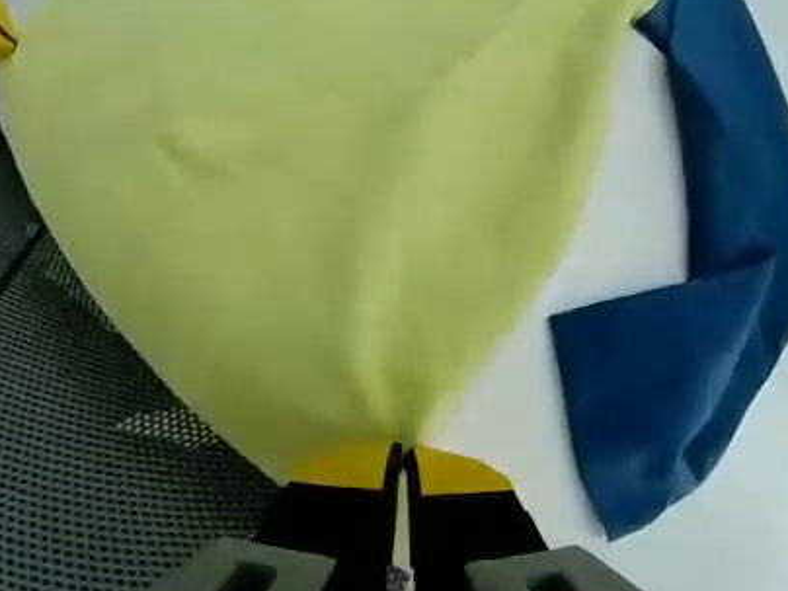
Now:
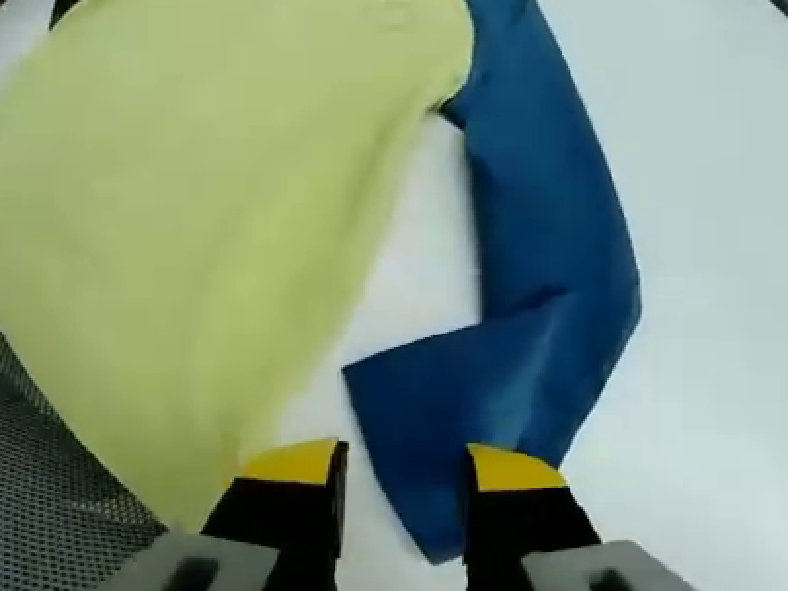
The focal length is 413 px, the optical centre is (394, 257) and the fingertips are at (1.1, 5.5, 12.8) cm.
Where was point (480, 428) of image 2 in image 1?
[692, 398]
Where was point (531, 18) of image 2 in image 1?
out of view
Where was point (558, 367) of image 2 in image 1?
[755, 336]
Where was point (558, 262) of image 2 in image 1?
[759, 218]
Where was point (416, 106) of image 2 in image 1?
[618, 13]
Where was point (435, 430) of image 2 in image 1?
[650, 394]
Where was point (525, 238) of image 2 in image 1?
[736, 186]
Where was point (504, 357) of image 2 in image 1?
[722, 320]
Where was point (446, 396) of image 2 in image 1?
[668, 357]
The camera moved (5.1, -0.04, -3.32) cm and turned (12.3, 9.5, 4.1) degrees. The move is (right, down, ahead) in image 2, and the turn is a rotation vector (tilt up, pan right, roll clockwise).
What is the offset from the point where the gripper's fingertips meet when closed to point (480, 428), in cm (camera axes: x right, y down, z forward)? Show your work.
In image 1: (692, 398)
Lens distortion: too large to triangulate
Depth by eye ~ 13.8 cm
Right of the camera ~ 3.1 cm
Down from the camera ~ 6.2 cm
From the fingertips = (right, down, depth) - fingertips = (3.1, 6.2, 13.8) - (1.1, 5.5, 12.8) = (2.0, 0.7, 1.0) cm
Is that point where the fingertips would close? maybe
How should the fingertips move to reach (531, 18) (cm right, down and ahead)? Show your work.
In image 1: out of view, so can't triangulate
Depth by eye ~ 23.8 cm
Right of the camera ~ 9.4 cm
Down from the camera ~ -16.5 cm
From the fingertips = (right, down, depth) - fingertips = (9.4, -16.5, 23.8) - (1.1, 5.5, 12.8) = (8.3, -22.0, 11.0) cm
Is that point where the fingertips would close? no
